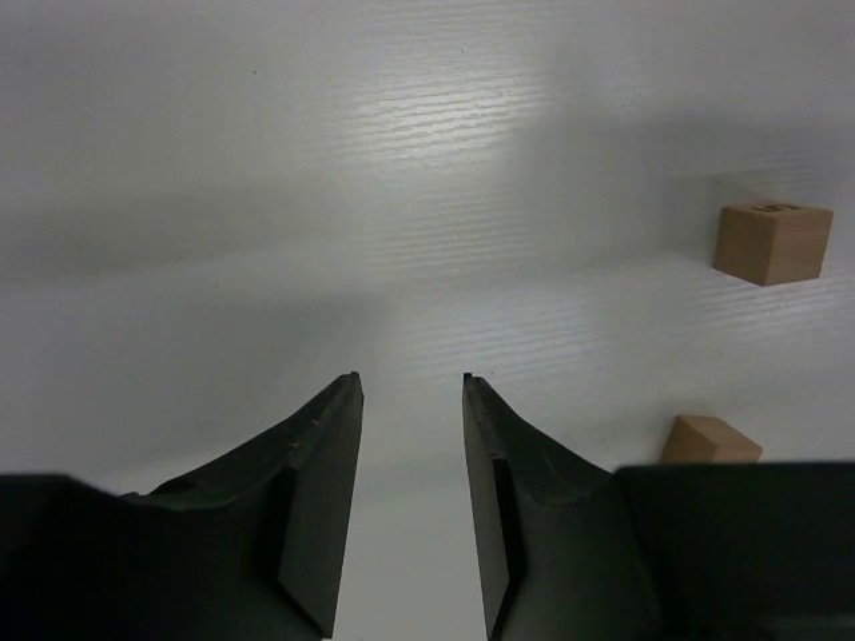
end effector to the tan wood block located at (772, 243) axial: 8 centimeters
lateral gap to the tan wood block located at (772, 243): right: 15 centimeters
